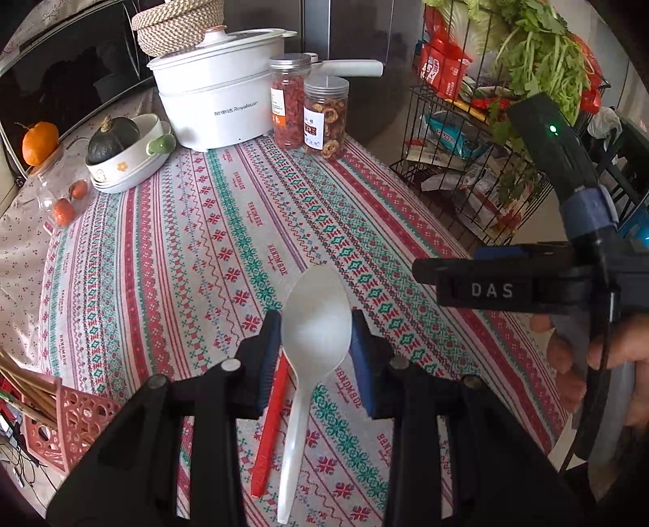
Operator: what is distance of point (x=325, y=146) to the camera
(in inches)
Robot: 12.7 in, roughly.
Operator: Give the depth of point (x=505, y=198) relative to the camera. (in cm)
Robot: It's 26.0 cm away.
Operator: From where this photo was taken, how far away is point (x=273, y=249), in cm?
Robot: Point (x=273, y=249) sits about 26.1 cm away.
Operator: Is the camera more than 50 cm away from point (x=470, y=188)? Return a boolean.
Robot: false
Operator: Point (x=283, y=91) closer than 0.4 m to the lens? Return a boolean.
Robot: true
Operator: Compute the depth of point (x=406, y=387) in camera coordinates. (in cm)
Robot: About 6.6 cm from the camera.
